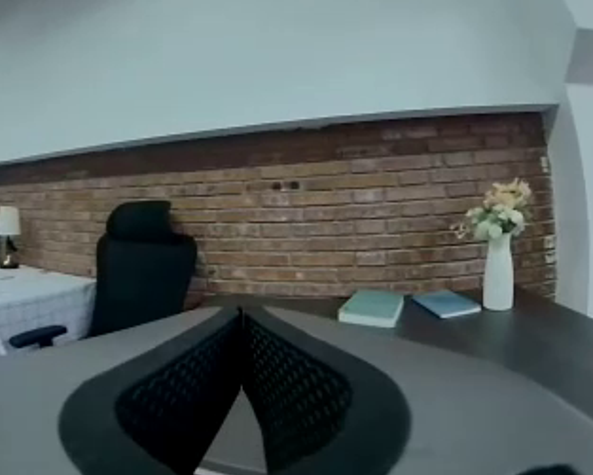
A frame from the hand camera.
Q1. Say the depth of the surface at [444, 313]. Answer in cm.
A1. Looks like 86.2 cm.

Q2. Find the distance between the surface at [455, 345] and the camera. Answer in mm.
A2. It's 678 mm away.

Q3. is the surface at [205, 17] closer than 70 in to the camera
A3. yes

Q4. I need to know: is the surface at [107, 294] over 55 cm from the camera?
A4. yes

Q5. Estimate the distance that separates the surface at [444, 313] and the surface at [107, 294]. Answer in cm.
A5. ~125.6 cm

